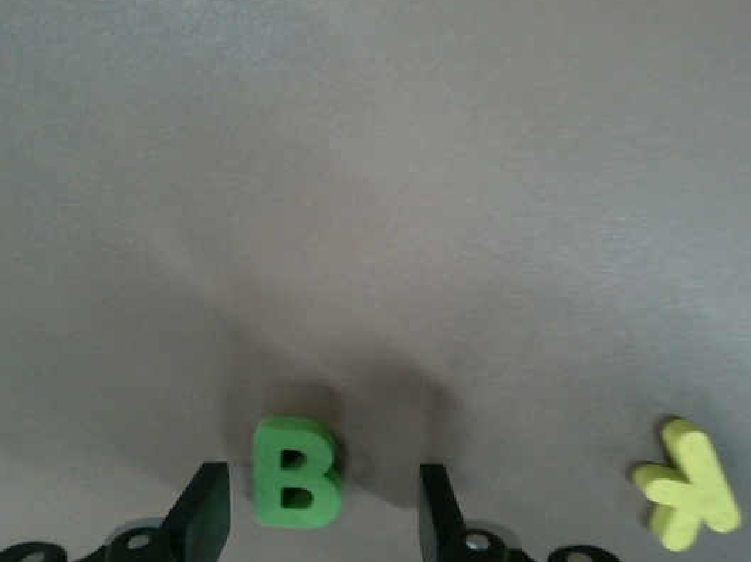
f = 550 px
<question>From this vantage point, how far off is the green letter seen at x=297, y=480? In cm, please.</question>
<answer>15.5 centimetres</answer>
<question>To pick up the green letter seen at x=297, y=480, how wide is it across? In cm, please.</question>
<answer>2.3 centimetres</answer>
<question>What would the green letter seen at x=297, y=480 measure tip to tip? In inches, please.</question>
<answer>1.3 inches</answer>
